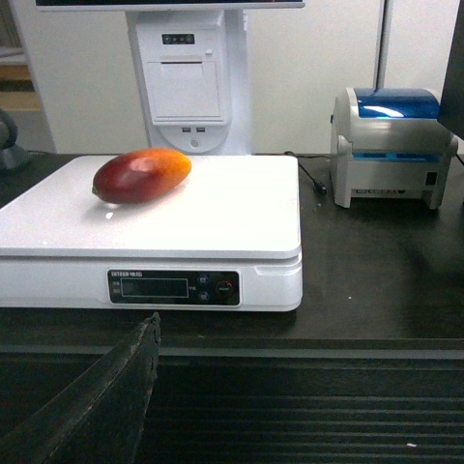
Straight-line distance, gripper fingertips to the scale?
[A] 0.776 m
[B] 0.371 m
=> [B] 0.371 m
